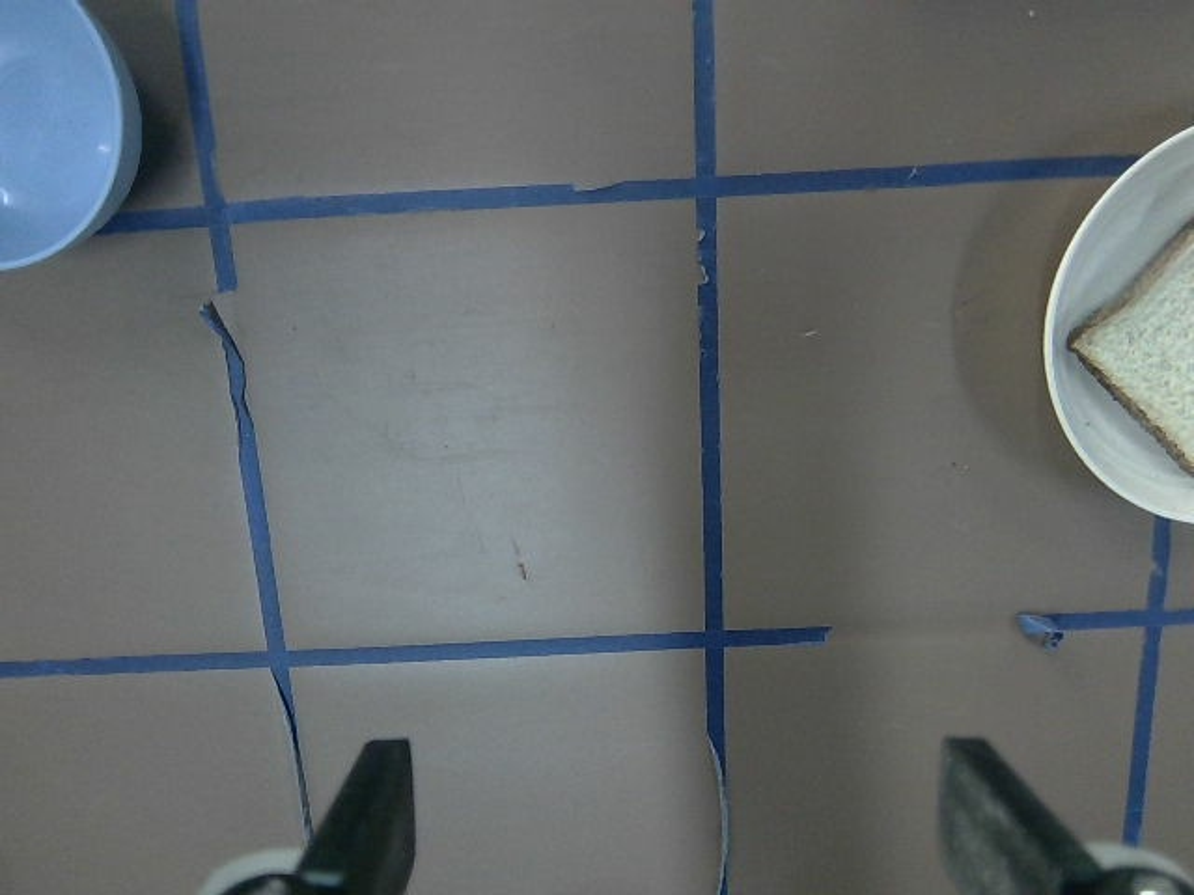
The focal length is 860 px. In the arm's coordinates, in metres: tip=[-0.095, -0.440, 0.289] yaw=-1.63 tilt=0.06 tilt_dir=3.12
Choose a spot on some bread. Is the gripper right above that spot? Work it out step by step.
Bread: at (1138, 344)
Spot straight below the gripper: (628, 461)
Error right in the picture ≈ 0.248 m
Error up in the picture ≈ 0.057 m
Picture right, in the arm's axes = (cos(yaw), sin(yaw)) = (cos(-1.63), sin(-1.63)) = (-0.059, -0.998)
Picture up, in the arm's axes = (-sin(yaw), cos(yaw)) = (0.998, -0.059)
Move = error right × picture right + error up × picture up = 0.248 × (-0.059, -0.998) + 0.057 × (0.998, -0.059) = (0.042, -0.251) m
Goal = tip + move = (-0.095, -0.440) + (0.042, -0.251) = (-0.053, -0.691) m
Distance to move = √(0.042² + (-0.251)²) = 0.254 m
Lined up (within 0.02 m)? 0.254 ≥ 0.02, so no
